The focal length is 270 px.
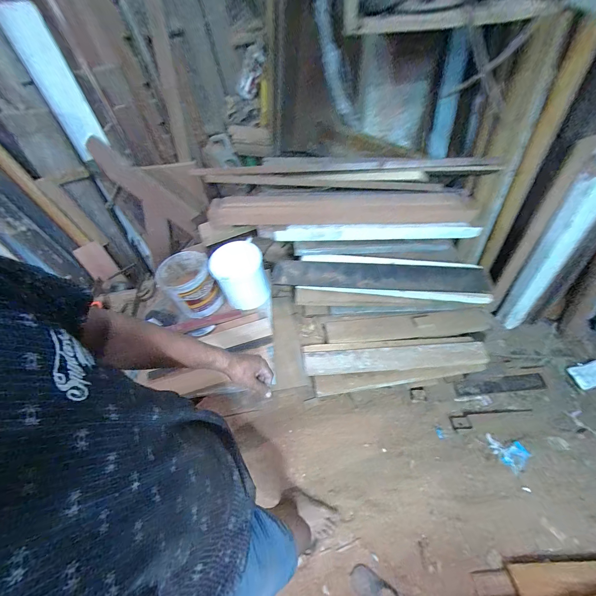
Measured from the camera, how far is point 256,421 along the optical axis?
131.4 cm

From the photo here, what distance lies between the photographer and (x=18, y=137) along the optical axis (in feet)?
3.956

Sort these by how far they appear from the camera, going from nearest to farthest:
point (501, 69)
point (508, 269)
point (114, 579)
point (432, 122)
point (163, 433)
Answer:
point (114, 579), point (163, 433), point (501, 69), point (432, 122), point (508, 269)

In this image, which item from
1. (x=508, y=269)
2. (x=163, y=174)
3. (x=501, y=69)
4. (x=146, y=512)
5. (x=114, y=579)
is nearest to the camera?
(x=114, y=579)

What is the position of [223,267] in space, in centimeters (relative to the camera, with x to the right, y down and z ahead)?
(-29.4, -12.0, 106.5)

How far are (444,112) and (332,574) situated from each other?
1.786 m

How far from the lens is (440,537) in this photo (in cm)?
106.2

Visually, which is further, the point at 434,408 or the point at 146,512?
the point at 434,408

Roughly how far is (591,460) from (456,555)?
2.433 feet

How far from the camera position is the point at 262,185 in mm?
999

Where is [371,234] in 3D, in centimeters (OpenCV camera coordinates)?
(27.1, -23.6, 100.1)

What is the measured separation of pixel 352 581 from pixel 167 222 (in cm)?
181.9

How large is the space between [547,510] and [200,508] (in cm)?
148.9

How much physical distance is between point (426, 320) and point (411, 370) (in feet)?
0.677

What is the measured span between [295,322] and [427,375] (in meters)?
0.550

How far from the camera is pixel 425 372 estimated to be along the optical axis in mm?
1042

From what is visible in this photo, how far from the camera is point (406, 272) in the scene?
97.4cm

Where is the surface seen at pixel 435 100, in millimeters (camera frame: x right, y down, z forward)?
(483, -695, 956)

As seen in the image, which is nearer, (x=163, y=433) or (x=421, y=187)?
(x=163, y=433)

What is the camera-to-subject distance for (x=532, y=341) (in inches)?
56.09

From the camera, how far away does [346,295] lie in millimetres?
1003

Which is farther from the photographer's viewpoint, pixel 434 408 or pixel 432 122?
pixel 434 408

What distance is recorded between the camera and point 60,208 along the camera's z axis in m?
1.361
